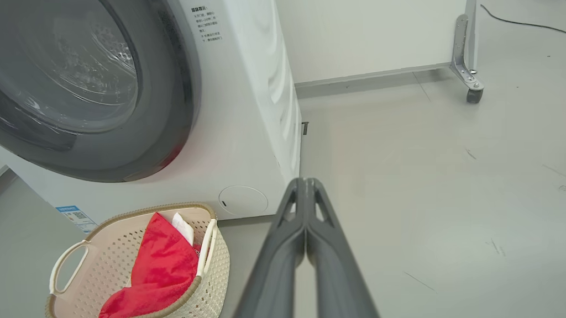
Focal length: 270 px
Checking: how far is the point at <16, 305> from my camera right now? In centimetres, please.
around 60.6 centimeters

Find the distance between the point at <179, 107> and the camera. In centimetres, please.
around 39.8 centimeters

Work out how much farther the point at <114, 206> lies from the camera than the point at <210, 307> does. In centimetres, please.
around 17.1 centimeters

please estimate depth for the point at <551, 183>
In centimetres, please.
around 53.3 centimeters

